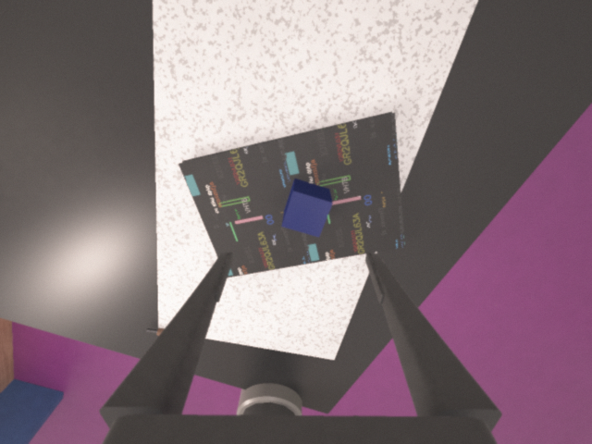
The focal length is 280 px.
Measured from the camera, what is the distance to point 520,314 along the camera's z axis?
3.846 ft

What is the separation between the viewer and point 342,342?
0.344 meters

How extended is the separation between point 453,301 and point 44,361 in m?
1.942

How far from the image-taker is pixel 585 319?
1.173 meters

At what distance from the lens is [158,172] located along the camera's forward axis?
25.3 centimetres

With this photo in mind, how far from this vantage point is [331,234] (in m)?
0.265

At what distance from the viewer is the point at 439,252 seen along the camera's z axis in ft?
0.928

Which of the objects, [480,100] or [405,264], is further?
[405,264]

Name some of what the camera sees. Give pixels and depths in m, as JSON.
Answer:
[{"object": "block", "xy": [307, 207], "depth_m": 0.219}, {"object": "book", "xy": [265, 179], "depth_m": 0.243}]

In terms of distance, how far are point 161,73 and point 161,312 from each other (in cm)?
25.3

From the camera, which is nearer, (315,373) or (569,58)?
(569,58)

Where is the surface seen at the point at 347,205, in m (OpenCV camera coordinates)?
(0.046, -0.014, 0.252)

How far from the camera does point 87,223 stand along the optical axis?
0.917ft

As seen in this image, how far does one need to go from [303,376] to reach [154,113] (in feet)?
1.151

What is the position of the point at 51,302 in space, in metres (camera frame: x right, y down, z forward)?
(-0.285, 0.093, 0.328)

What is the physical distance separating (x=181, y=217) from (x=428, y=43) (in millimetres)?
252

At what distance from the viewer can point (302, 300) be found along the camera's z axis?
0.314 metres

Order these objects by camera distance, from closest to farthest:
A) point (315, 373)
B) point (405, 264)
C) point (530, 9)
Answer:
point (530, 9) → point (405, 264) → point (315, 373)
